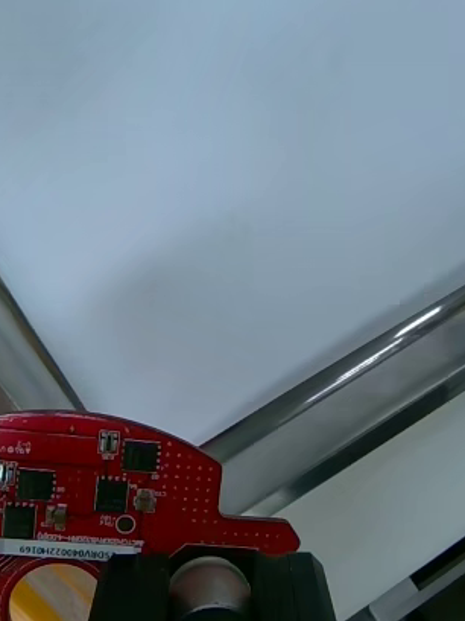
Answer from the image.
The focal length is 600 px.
Seen from the camera, the board at pixel <63, 503> lies at a depth of 112 millimeters.
Seen from the camera, pixel <113, 308> lies at a depth of 219 millimeters.
Seen from the camera, pixel <392, 458> lies at a depth of 293 millimeters.
Seen from the camera, pixel <186, 41> lies at a depth of 196 millimeters.
Seen from the camera, pixel <76, 55> lies at a depth of 187 millimeters.
